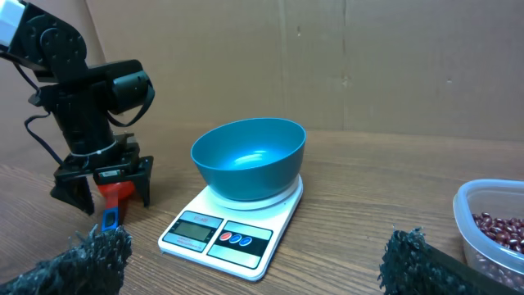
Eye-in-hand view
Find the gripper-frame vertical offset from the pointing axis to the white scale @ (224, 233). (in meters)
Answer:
Down by 0.172 m
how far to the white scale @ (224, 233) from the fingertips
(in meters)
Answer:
Roughly 0.262 m
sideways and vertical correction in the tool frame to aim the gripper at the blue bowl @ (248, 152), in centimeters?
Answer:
Left by 2.2 cm and down by 13.3 cm
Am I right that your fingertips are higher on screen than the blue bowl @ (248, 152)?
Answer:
No
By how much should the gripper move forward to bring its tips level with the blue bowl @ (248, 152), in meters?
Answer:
Roughly 0.348 m
